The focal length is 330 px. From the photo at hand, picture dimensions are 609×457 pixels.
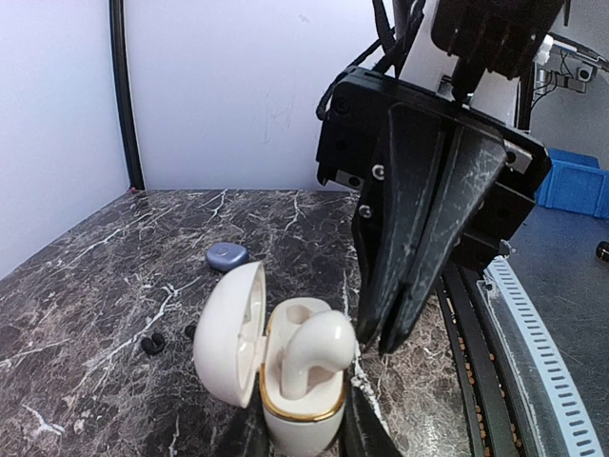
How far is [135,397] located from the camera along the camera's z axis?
0.819 ft

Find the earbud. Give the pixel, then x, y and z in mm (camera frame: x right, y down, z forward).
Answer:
(314, 347), at (4, 26, 70)

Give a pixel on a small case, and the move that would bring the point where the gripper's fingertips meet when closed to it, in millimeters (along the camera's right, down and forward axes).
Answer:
[226, 255], offset (-97, -19, 345)

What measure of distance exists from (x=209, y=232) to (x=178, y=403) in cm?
34.0

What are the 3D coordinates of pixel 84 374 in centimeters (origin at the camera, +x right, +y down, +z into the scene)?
(-22.0, 15.0, 26.6)

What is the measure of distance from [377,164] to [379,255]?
51 mm

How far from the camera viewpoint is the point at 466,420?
0.705 feet

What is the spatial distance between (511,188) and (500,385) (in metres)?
0.230

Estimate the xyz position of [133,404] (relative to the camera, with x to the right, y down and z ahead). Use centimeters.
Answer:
(-14.8, 15.8, 24.2)

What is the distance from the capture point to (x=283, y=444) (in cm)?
7.1

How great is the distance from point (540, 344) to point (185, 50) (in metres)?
0.895

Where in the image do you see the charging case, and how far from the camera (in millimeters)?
(300, 420), 66 millimeters

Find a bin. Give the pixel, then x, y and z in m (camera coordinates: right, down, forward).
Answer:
(576, 187), at (0.614, -0.094, 0.529)

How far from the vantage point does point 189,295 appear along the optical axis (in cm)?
39.4

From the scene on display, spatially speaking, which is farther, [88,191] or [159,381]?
[88,191]

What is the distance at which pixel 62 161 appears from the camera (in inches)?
23.47

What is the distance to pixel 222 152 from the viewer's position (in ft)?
2.632

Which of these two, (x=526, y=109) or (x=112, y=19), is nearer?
(x=526, y=109)

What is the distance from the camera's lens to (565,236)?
0.465 metres

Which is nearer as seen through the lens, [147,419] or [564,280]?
[147,419]

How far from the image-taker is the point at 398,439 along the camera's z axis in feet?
0.690
